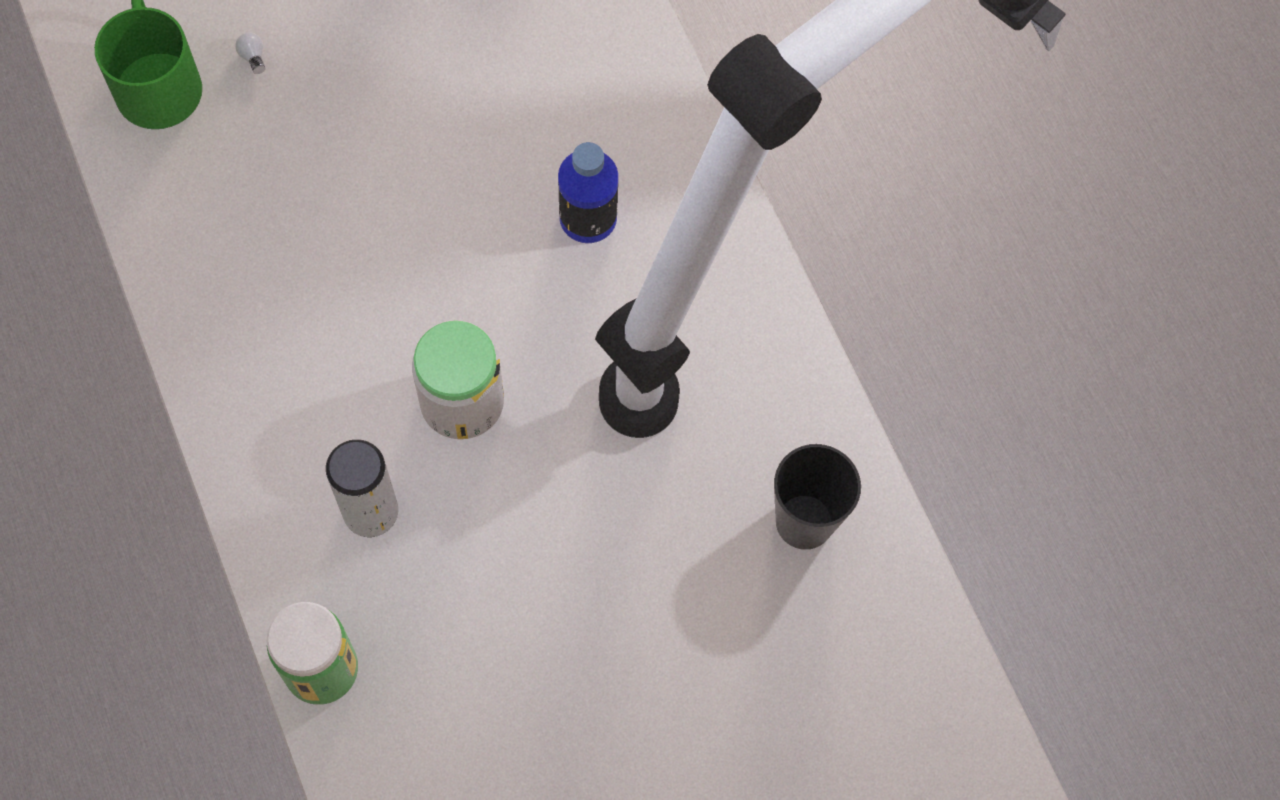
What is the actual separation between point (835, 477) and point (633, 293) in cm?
29.2

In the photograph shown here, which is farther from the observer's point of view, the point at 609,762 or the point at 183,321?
the point at 183,321

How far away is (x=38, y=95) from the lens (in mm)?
3000

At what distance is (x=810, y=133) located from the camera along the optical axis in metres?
3.01

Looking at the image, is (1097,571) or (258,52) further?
(1097,571)

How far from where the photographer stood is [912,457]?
282.0 centimetres

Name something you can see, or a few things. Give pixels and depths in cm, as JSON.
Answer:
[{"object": "can", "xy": [362, 487], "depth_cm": 168.5}, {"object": "jar", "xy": [458, 380], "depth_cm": 174.5}]

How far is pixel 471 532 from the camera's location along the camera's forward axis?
1.81 metres

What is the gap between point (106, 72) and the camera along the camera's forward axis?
188.2cm

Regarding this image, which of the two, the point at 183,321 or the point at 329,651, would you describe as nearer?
the point at 329,651

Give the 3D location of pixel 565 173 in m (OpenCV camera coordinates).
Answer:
(-0.072, -0.218, 1.839)

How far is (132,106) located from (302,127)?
0.17m

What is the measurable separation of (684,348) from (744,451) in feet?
0.59

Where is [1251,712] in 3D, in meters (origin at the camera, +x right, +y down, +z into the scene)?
(0.864, 0.441, 2.696)

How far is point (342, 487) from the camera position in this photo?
5.528 feet

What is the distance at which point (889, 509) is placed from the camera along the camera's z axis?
1.83 meters

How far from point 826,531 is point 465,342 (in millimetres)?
373

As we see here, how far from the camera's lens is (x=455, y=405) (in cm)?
175.7
